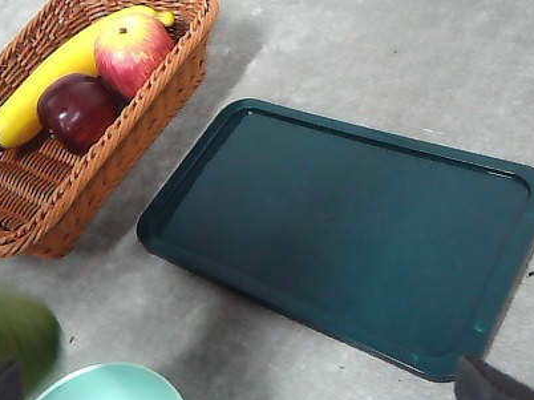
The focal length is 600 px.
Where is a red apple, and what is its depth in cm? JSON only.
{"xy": [76, 108], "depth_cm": 49.2}
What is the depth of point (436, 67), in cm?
48.7
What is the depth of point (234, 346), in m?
0.398
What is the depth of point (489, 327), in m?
0.348
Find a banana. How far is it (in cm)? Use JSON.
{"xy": [13, 126], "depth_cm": 53.2}
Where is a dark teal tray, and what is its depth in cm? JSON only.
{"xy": [389, 241], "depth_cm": 40.4}
